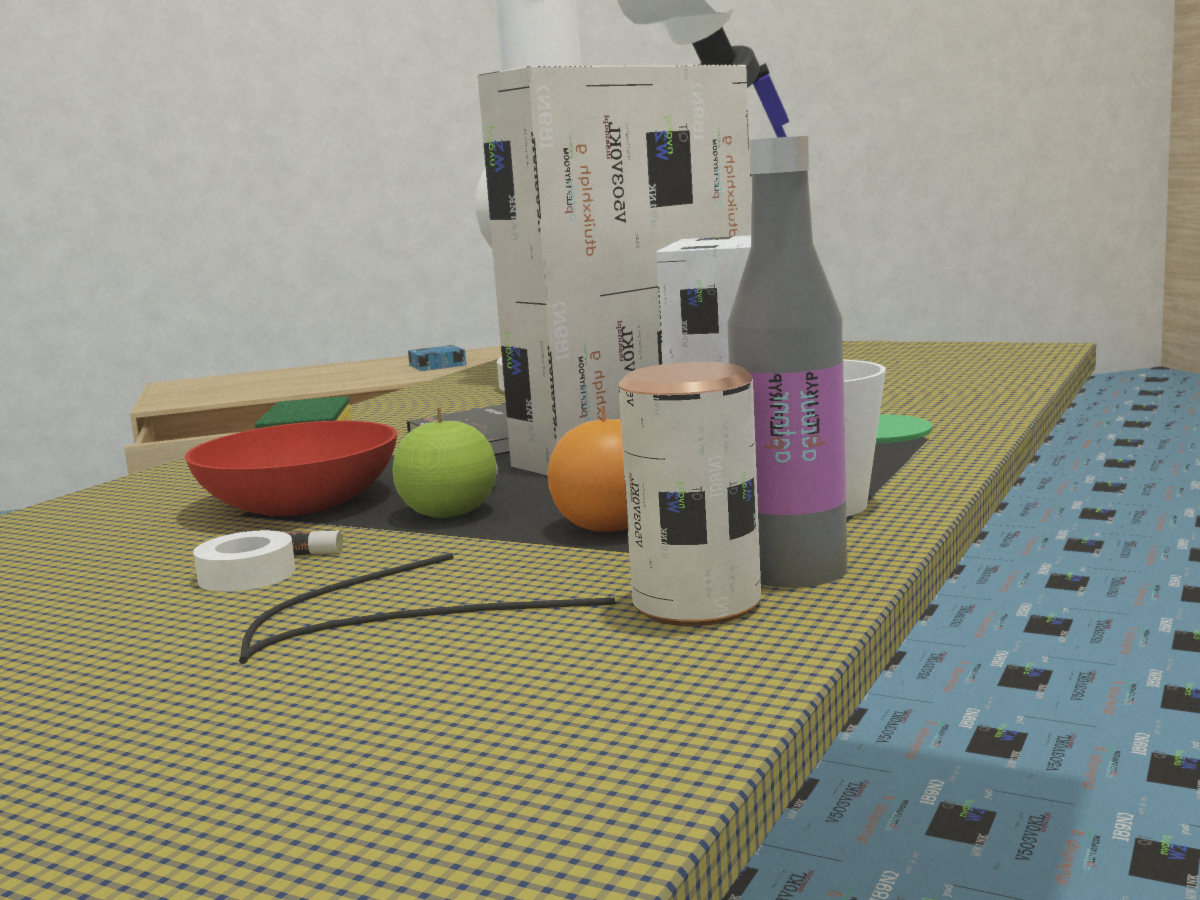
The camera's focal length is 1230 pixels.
**Question:** Let me know the depth of the can near (691,491). I need it in inches. Leave out the unit.
**Answer:** 23.0

**Question:** So which is further, pixel (393,23) or the bowl near (296,480)?
**Answer:** pixel (393,23)

**Question:** Please tell me whether pixel (1080,243) or the box near (599,223) is farther from the camera.
**Answer:** pixel (1080,243)

